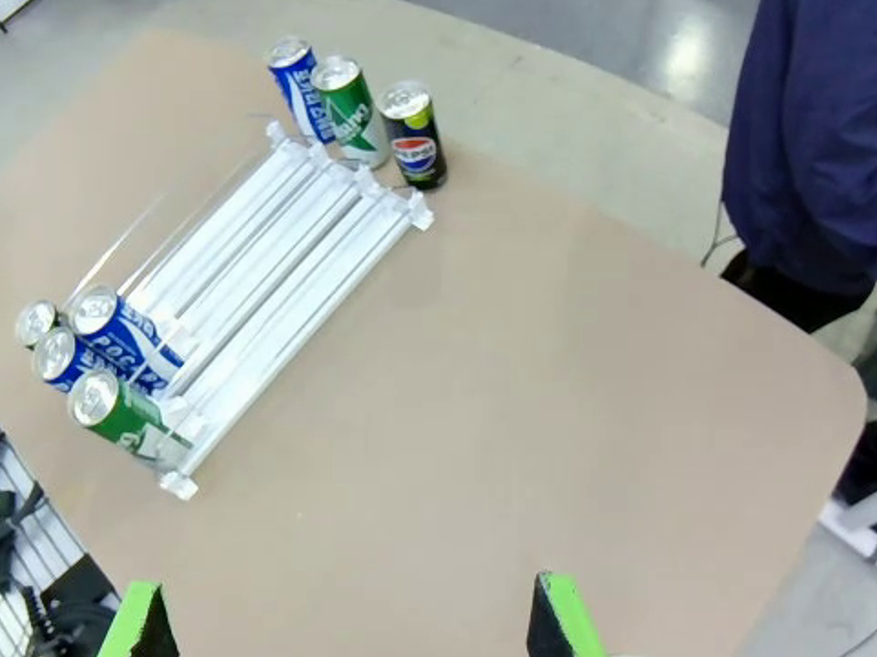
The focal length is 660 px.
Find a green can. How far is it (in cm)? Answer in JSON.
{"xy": [115, 411], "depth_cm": 52.3}
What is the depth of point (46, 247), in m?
0.837
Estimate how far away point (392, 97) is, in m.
0.599
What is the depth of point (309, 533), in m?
0.580
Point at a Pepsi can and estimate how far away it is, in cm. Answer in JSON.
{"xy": [288, 61], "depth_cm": 64.6}
